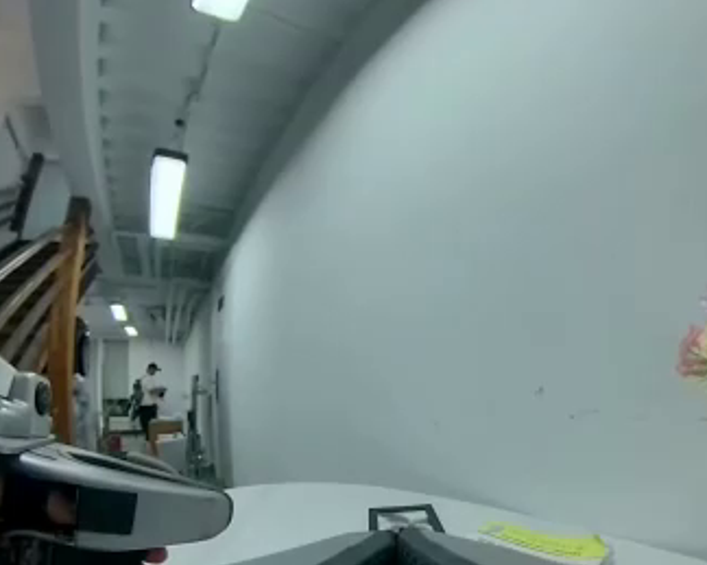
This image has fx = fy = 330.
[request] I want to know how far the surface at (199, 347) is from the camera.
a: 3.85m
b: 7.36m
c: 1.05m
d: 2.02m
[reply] a
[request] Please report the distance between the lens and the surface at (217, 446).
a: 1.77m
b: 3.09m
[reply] b
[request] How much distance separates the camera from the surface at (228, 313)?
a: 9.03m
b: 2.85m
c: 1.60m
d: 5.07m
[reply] b
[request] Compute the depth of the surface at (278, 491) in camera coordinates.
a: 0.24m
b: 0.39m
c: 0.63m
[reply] c
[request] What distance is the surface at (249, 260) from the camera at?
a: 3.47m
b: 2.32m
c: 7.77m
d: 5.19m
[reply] b
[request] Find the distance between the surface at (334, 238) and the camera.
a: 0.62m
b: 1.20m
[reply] b
